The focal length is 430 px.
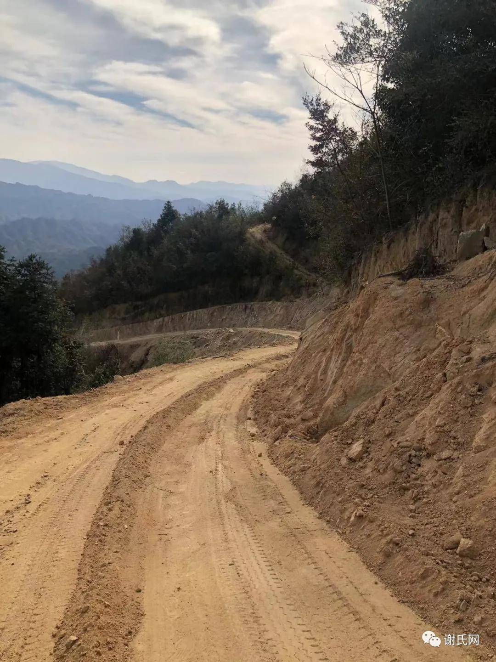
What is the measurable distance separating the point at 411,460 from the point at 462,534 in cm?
129

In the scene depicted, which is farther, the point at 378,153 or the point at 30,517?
the point at 378,153

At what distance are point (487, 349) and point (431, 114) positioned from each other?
8.22 meters

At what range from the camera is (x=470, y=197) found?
972cm

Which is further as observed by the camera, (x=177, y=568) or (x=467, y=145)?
(x=467, y=145)

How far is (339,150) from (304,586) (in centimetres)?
1562

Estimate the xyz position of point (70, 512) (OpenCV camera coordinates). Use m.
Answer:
(-2.36, 2.41, 5.64)

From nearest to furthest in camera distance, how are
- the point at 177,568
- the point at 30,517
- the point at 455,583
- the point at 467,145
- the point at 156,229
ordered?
the point at 455,583 → the point at 177,568 → the point at 30,517 → the point at 467,145 → the point at 156,229

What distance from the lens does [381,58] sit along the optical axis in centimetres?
1169

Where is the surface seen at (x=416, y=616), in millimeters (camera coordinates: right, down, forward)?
(1367, 2313, 3443)

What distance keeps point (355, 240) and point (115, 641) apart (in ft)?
42.6

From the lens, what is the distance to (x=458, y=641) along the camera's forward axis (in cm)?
312

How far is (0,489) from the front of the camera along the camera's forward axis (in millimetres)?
6277

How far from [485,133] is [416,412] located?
706 cm

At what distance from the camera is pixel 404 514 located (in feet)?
15.0

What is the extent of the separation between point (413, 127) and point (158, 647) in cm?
1268

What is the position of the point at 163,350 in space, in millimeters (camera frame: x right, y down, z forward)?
(-5437, 1267, 27281)

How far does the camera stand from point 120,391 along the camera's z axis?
12.0 meters

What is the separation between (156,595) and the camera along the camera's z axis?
4098mm

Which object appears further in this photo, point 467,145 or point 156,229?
point 156,229

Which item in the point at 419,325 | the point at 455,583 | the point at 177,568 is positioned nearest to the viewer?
the point at 455,583

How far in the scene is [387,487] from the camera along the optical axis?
5105mm

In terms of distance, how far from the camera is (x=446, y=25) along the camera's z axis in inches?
422
